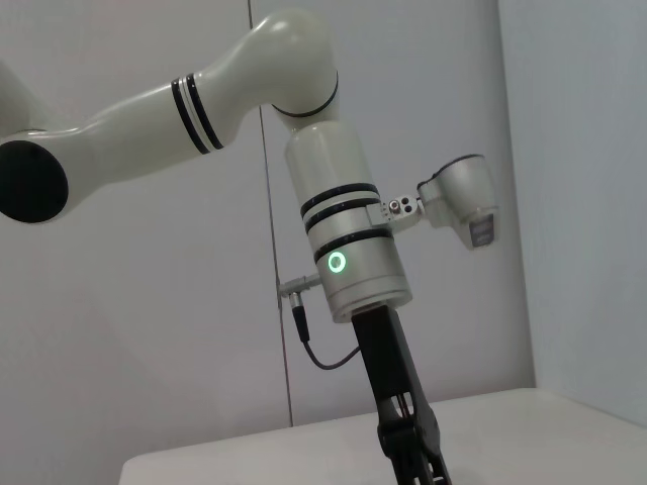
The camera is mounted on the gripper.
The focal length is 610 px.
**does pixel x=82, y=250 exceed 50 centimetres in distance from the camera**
yes

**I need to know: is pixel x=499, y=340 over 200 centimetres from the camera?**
no

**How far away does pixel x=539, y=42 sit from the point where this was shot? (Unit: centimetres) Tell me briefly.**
Depth: 77.9 centimetres.

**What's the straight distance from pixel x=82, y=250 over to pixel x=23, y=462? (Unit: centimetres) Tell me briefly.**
About 27.9 centimetres.

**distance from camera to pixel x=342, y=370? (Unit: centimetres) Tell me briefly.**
85.7 centimetres.

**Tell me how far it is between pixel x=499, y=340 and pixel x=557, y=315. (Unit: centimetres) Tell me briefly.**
Just about 10.5 centimetres.

